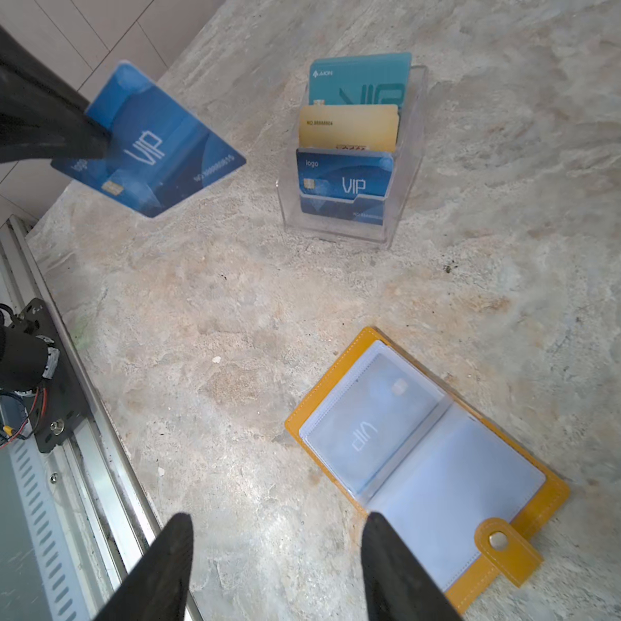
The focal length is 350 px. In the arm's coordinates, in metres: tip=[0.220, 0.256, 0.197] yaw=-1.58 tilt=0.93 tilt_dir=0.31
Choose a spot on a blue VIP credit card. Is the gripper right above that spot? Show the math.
Blue VIP credit card: pixel (161, 153)
Where the gripper would land: (364, 508)
Offset right in the picture ≈ -0.044 m
Offset up in the picture ≈ 0.137 m
Picture right, in the arm's axes = (cos(yaw), sin(yaw)) = (cos(-1.58), sin(-1.58)) = (-0.009, -1.000)
Picture up, in the arm's axes = (-sin(yaw), cos(yaw)) = (1.000, -0.009)
Move = offset right × picture right + offset up × picture up = -0.044 × (-0.009, -1.000) + 0.137 × (1.000, -0.009) = (0.137, 0.043) m
Target = tip + move = (0.220, 0.256) + (0.137, 0.043) = (0.357, 0.299) m
Distance to move = √(0.137² + 0.043²) = 0.144 m
Lined up (within 0.02 m)? 0.144 ≥ 0.02, so no
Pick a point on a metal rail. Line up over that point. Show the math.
Metal rail: pixel (91, 430)
Where the gripper would land: (364, 508)
Offset right in the picture ≈ -0.287 m
Offset up in the picture ≈ 0.069 m
Picture right, in the arm's axes = (cos(yaw), sin(yaw)) = (cos(-1.58), sin(-1.58)) = (-0.009, -1.000)
Picture up, in the arm's axes = (-sin(yaw), cos(yaw)) = (1.000, -0.009)
Move = offset right × picture right + offset up × picture up = -0.287 × (-0.009, -1.000) + 0.069 × (1.000, -0.009) = (0.072, 0.286) m
Target = tip + move = (0.220, 0.256) + (0.072, 0.286) = (0.292, 0.542) m
Distance to move = √(0.072² + 0.286²) = 0.295 m
Lined up already (within 0.02 m)? 0.295 ≥ 0.02, so no
